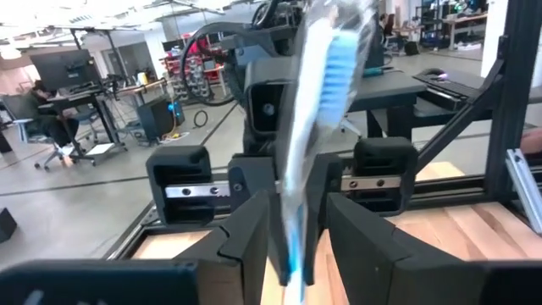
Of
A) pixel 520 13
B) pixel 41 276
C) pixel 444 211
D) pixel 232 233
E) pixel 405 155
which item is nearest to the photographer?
pixel 41 276

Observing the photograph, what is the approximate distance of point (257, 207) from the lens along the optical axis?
0.288ft

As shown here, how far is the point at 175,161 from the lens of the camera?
18.8 centimetres

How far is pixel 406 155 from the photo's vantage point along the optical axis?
19.8cm

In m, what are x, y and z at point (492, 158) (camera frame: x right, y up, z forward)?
(0.391, -0.005, 0.484)

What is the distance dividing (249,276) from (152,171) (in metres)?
0.144

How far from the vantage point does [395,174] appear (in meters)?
0.206

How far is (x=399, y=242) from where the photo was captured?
2.57 inches

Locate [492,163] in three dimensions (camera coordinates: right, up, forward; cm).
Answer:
(39.5, -1.6, 48.9)

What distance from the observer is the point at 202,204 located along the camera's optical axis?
21.2 centimetres

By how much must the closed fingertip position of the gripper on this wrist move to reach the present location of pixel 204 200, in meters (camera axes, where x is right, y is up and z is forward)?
(-0.063, -0.015, 0.099)

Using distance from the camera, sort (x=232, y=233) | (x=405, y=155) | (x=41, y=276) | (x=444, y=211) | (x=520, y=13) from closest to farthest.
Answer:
(x=41, y=276)
(x=232, y=233)
(x=405, y=155)
(x=520, y=13)
(x=444, y=211)

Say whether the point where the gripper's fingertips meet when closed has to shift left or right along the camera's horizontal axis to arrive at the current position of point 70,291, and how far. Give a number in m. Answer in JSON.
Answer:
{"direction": "left", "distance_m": 0.037}

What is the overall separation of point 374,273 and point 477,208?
59.1 cm

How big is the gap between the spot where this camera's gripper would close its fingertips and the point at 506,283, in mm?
77

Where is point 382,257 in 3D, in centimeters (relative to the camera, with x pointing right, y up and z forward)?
(2.5, -2.3, 6.3)

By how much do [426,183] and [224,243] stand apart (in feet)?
2.011

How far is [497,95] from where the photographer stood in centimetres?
43.0

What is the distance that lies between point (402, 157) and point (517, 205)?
1.553 ft

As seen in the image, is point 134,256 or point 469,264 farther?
point 134,256

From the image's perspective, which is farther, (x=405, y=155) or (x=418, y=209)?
(x=418, y=209)

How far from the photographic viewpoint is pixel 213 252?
60 mm

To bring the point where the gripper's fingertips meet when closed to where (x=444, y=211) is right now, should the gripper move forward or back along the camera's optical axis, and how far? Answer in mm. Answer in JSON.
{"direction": "forward", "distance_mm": 423}

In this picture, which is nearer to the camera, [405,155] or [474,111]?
[405,155]

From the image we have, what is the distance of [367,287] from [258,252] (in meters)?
0.031

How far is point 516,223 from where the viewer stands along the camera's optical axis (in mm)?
474
